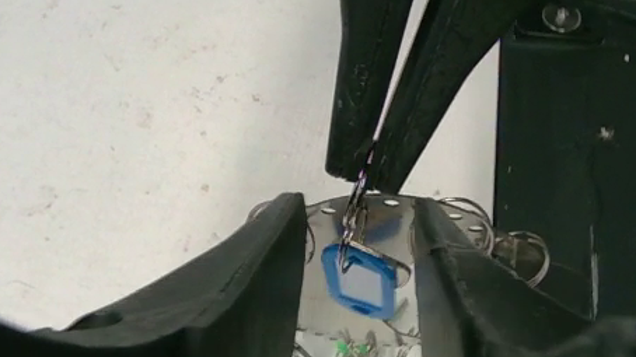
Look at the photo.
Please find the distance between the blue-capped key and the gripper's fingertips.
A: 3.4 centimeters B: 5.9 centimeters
A
